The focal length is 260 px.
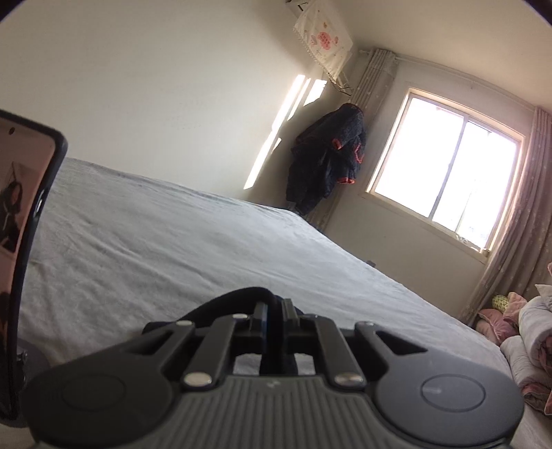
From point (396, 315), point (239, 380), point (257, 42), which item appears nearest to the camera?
point (239, 380)

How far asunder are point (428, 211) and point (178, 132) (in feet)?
7.269

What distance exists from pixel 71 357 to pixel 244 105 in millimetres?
1937

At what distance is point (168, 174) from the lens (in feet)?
5.143

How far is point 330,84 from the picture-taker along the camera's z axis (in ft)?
7.355

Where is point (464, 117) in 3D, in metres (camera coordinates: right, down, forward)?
(1.944, -1.280, 1.850)

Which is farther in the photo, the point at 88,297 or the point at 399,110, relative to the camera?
the point at 399,110

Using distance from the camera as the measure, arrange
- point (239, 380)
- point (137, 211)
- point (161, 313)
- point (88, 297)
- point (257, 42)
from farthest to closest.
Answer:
point (257, 42) → point (137, 211) → point (161, 313) → point (88, 297) → point (239, 380)

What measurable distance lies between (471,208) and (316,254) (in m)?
1.928

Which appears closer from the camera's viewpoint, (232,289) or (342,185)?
(232,289)

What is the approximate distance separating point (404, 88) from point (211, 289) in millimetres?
2862

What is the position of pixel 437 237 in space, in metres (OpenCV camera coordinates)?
(1.474, -0.055, 1.983)

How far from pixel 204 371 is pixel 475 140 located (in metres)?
2.860

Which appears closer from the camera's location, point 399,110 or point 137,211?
point 137,211

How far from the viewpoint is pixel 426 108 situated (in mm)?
2081

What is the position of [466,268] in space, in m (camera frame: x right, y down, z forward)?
(1.697, 0.221, 1.786)

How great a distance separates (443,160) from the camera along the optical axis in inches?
79.38

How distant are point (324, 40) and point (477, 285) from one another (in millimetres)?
2416

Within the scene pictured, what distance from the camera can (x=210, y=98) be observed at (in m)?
1.500

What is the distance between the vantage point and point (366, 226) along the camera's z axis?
236.1 cm

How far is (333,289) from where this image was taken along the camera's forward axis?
66.5 centimetres

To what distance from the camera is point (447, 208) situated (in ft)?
6.612

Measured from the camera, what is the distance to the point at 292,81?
1.921m
